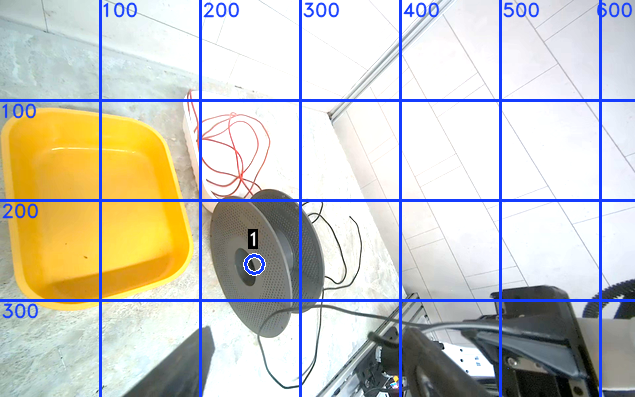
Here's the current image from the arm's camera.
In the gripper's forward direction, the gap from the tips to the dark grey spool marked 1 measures 0.182 meters.
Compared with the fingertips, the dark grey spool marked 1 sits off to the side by 0.069 meters to the left.
